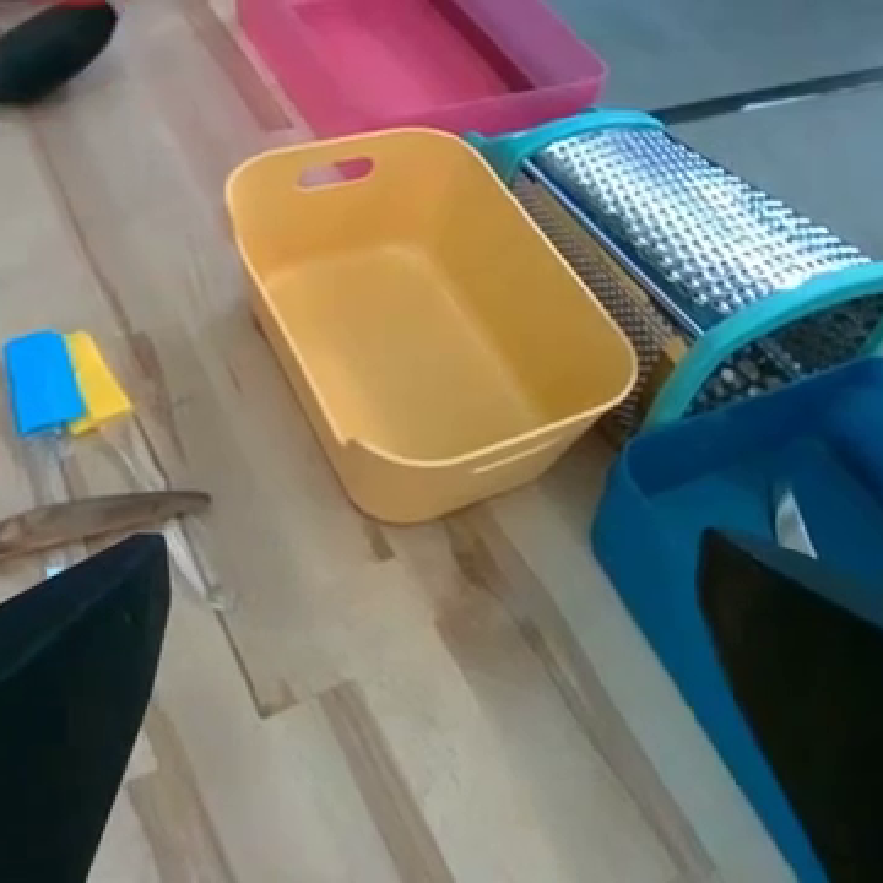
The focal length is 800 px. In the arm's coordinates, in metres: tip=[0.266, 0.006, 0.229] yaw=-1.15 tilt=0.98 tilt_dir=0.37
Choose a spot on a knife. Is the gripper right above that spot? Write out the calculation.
Knife: pixel (62, 523)
Spot straight below the gripper: (352, 847)
Offset right in the picture: about -0.137 m
Offset up in the picture: about 0.130 m
Picture right, in the arm's axes = (cos(yaw), sin(yaw)) = (cos(-1.15), sin(-1.15)) = (0.408, -0.913)
Picture up, in the arm's axes = (-sin(yaw), cos(yaw)) = (0.913, 0.408)
Move = offset right * picture right + offset up * picture up = -0.137 * (0.408, -0.913) + 0.130 * (0.913, 0.408) = (0.063, 0.178) m
Goal = tip + move = (0.266, 0.006) + (0.063, 0.178) = (0.329, 0.184) m
Length of the move = sqrt(0.063^2 + 0.178^2) = 0.189 m
Lined up (within 0.02 m)? 0.189 >= 0.02, so no
